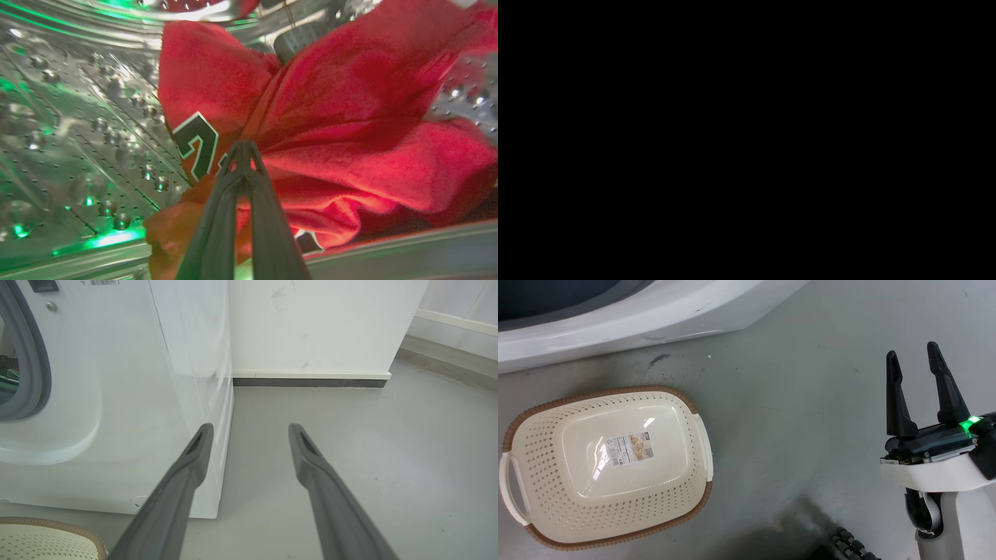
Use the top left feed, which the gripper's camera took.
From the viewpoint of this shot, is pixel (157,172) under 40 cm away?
yes
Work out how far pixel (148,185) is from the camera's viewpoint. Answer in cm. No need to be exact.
19 cm
